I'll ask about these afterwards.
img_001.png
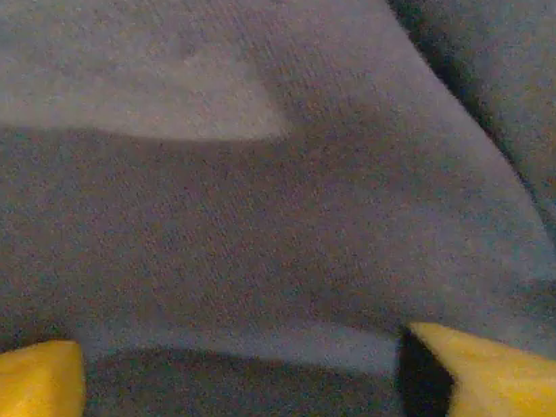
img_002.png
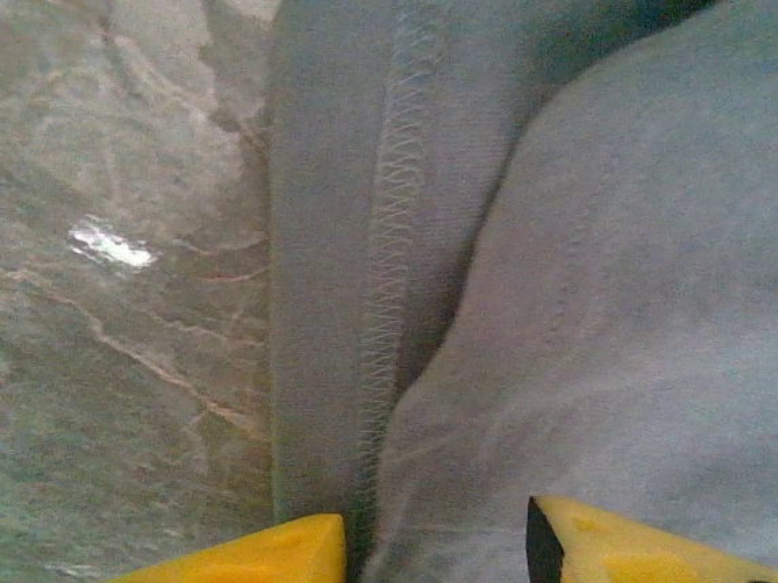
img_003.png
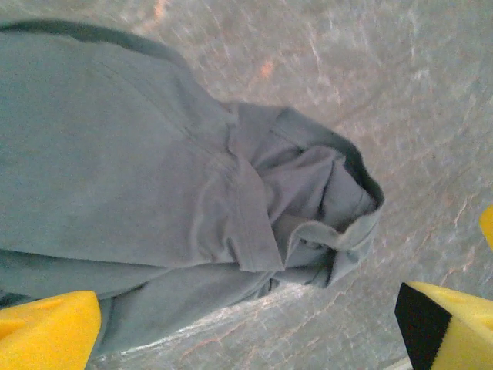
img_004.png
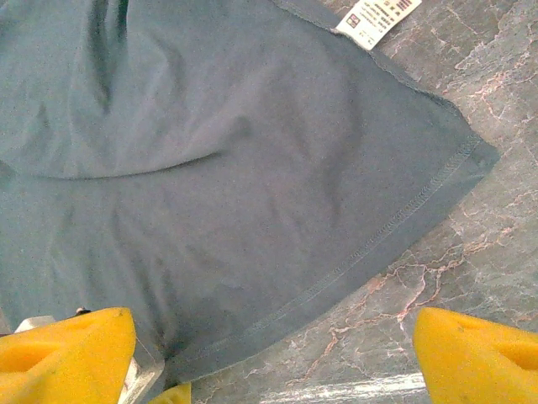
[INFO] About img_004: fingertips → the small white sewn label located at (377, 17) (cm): 22.1
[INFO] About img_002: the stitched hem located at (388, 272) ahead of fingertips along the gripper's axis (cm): 1.1
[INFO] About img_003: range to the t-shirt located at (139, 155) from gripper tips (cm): 17.7
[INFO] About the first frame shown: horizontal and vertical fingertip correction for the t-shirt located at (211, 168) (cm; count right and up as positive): (-0.5, 2.8)
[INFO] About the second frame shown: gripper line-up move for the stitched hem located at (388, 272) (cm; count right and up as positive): (-0.8, 4.3)
